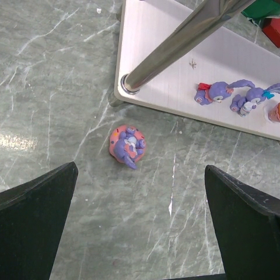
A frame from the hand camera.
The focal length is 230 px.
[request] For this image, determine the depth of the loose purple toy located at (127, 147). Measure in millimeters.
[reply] The loose purple toy located at (127, 147) sits about 321 millimeters away.
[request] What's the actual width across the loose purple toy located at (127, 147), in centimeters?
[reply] About 5.8 centimeters, judging by the image.
